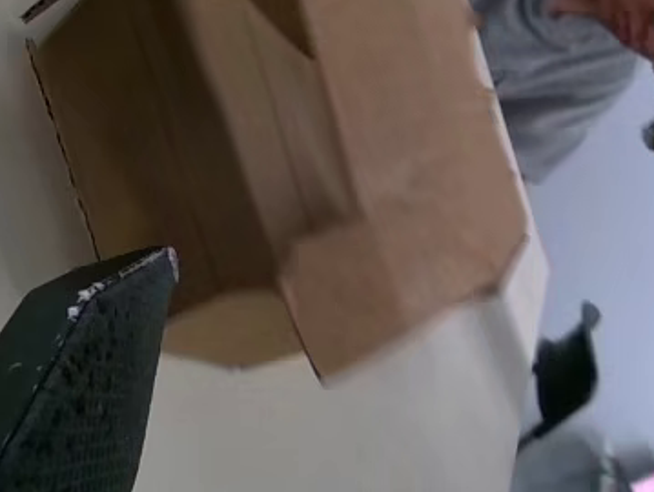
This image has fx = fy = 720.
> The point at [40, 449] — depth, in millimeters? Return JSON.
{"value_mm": 65}
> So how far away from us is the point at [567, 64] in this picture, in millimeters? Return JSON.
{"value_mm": 916}
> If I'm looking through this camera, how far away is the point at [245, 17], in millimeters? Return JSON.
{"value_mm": 211}
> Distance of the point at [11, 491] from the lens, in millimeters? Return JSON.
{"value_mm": 61}
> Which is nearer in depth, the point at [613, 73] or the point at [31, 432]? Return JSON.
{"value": "point at [31, 432]"}
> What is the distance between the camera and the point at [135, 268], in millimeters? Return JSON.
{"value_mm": 87}
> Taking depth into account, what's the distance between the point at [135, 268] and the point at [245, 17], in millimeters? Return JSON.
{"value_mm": 143}
